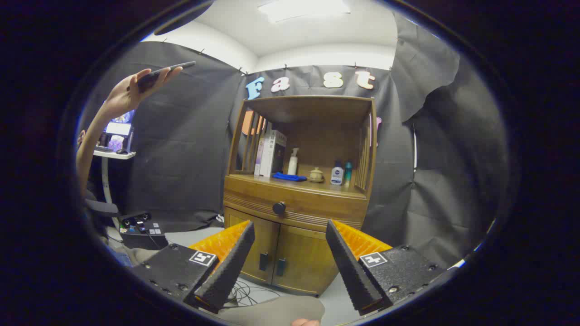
Q: Give a pixel on the wooden cabinet, and its distance along the optical axis in inches.
A: [299, 189], 19.4 inches
Q: How far back from the lens is the pump bottle at [294, 162]?
A: 32.6 inches.
Q: Locate the small lidded pot with one point.
A: [316, 175]
